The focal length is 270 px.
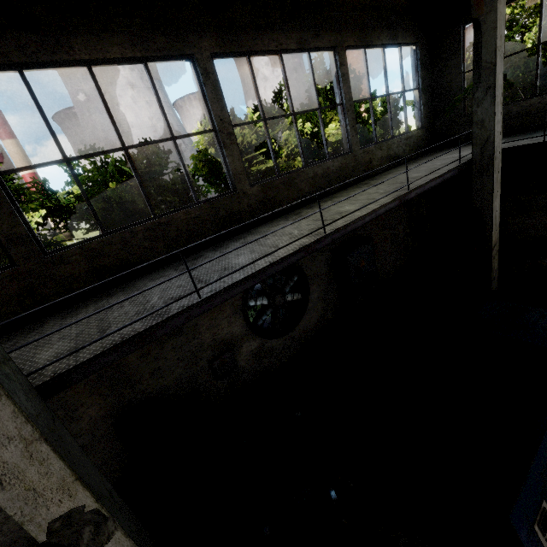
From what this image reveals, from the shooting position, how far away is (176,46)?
5.05m

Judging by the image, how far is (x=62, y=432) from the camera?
104 inches

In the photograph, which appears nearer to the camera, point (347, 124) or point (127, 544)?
point (127, 544)

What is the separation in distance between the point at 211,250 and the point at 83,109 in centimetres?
7800

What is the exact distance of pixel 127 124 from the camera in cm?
6078

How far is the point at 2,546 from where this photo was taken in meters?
4.70

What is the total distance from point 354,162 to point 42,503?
9052 millimetres

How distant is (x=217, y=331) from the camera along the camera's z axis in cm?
644

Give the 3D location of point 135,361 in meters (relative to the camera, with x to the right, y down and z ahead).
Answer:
(-2.77, 1.76, 5.48)

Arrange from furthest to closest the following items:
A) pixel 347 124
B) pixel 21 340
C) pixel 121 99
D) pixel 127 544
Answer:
1. pixel 121 99
2. pixel 347 124
3. pixel 21 340
4. pixel 127 544

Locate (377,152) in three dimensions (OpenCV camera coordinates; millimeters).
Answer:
(3322, -3869, 8750)

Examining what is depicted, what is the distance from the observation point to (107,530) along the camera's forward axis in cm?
275

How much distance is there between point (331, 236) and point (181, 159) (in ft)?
11.0

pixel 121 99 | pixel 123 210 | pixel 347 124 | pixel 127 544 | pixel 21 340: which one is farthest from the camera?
pixel 121 99

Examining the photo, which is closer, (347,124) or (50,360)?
(50,360)

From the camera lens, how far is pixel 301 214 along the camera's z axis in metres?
6.59

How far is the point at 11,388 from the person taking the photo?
2195 millimetres

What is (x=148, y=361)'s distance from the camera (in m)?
5.63

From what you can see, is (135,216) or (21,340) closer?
(21,340)

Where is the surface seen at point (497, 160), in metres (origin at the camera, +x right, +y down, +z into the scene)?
(5.63, -2.84, 6.86)

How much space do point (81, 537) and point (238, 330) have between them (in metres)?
4.37

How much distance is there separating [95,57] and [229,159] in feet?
8.72

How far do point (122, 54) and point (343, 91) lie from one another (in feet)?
18.1
